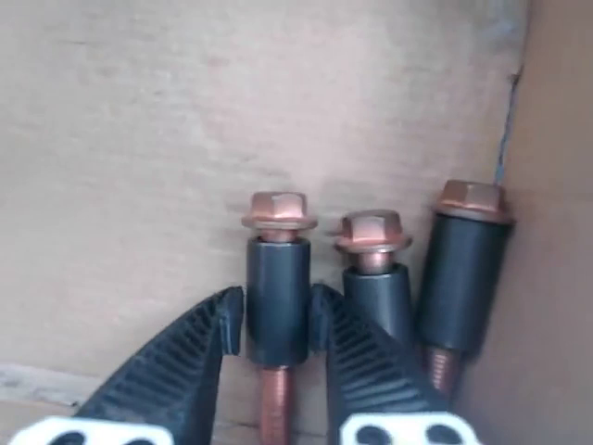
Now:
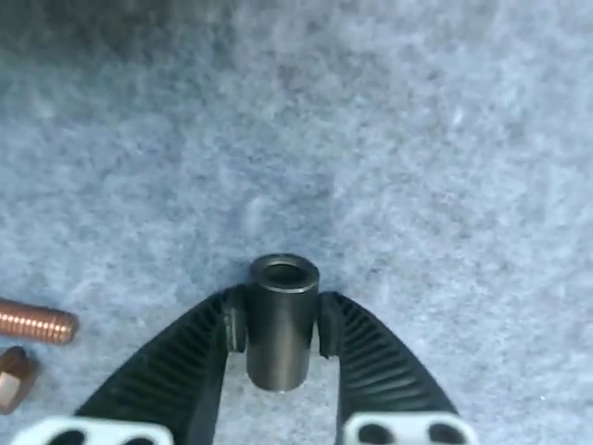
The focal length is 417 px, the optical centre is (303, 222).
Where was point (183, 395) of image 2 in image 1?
on the gripper
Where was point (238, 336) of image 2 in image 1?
on the gripper
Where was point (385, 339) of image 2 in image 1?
on the gripper
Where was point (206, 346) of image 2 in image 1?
on the gripper
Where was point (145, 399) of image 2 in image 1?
on the gripper
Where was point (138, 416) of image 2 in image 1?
on the gripper
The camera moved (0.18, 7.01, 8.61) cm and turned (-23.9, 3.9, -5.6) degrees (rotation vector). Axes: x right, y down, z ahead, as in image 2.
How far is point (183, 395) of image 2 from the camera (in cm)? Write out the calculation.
Match in image 1: it moves with the camera, so can't triangulate
Depth by eye ≈ 8.5 cm
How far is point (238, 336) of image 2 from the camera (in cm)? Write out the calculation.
Match in image 1: it moves with the camera, so can't triangulate
Depth by eye ≈ 11.2 cm
